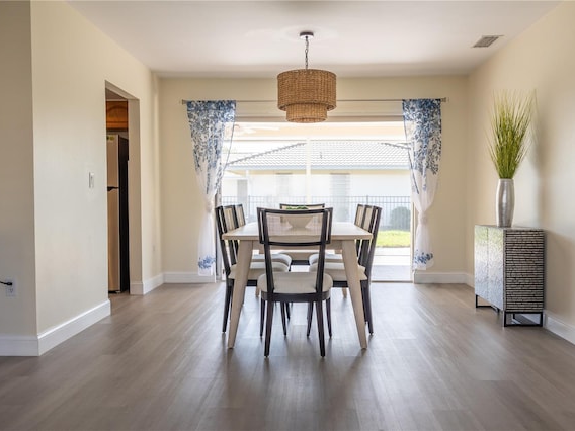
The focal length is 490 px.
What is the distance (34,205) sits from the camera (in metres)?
3.11

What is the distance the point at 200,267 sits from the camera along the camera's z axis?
5.58 m

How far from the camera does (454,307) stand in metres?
4.42

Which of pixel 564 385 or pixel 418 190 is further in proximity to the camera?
pixel 418 190

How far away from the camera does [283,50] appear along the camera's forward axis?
4.56 meters

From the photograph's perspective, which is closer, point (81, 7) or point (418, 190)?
point (81, 7)

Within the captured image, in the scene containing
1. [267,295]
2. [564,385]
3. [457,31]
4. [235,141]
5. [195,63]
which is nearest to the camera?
[564,385]

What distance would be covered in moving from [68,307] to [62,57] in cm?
178

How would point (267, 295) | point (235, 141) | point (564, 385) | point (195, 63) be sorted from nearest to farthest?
1. point (564, 385)
2. point (267, 295)
3. point (195, 63)
4. point (235, 141)

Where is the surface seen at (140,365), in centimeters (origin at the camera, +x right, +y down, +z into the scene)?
(-87, 89, 289)

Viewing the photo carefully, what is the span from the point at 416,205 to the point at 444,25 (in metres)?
2.22

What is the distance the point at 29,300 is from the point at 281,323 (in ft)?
5.77

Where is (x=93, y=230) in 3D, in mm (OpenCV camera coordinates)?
(-1567, 119, 3966)

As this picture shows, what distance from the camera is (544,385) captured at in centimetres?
253

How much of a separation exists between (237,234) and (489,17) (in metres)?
2.57

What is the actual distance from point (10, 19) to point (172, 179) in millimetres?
2813

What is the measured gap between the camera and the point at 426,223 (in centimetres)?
555

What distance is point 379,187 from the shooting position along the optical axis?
710cm

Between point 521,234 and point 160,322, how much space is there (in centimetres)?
290

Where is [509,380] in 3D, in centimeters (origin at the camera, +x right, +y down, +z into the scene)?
(120, 89, 260)

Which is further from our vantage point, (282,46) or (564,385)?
(282,46)

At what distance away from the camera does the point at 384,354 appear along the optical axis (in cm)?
307

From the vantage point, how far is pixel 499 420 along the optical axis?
2.13 metres
